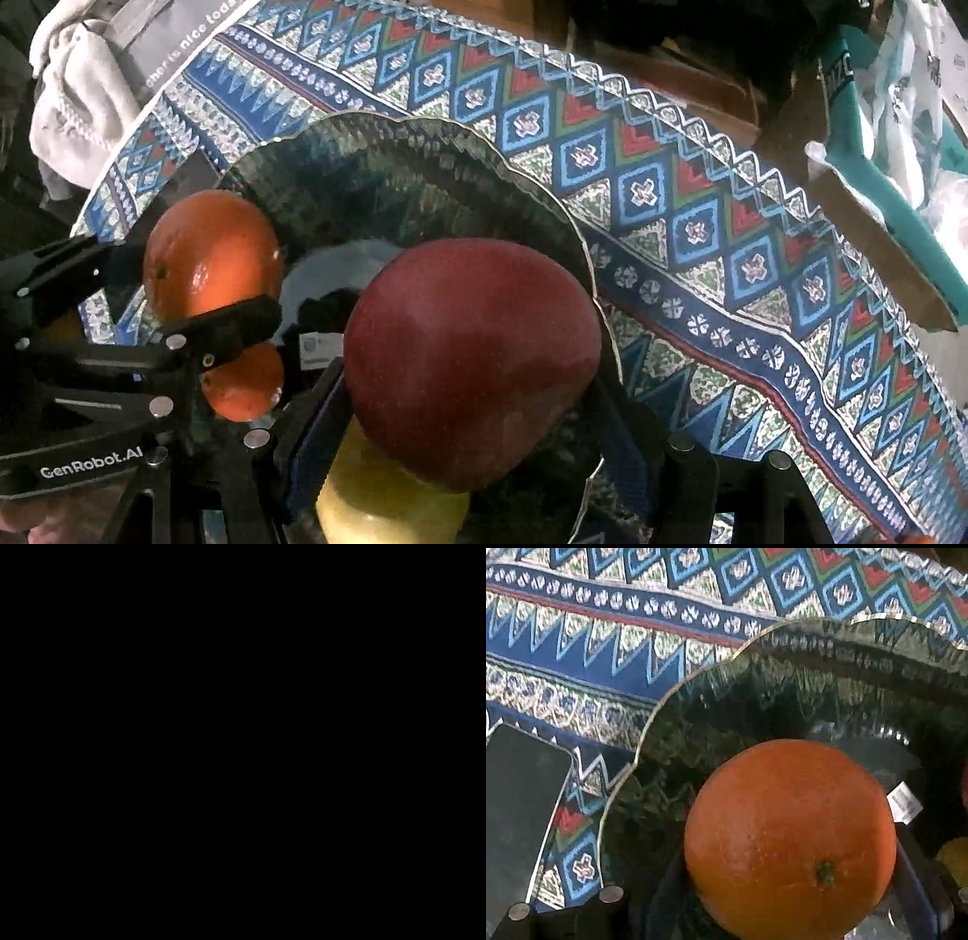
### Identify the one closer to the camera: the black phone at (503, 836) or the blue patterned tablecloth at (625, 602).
In the depth comparison of the black phone at (503, 836) and the blue patterned tablecloth at (625, 602), the closer one is the black phone.

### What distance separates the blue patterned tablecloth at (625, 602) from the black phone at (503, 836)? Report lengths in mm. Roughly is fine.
The actual distance between the blue patterned tablecloth at (625, 602) and the black phone at (503, 836) is close to 167 millimetres.

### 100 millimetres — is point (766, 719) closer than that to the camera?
no

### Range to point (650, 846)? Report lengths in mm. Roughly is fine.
In this image, the depth of point (650, 846) is roughly 170 millimetres.

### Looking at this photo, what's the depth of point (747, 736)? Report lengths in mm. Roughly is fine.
Point (747, 736) is at a depth of 188 millimetres.

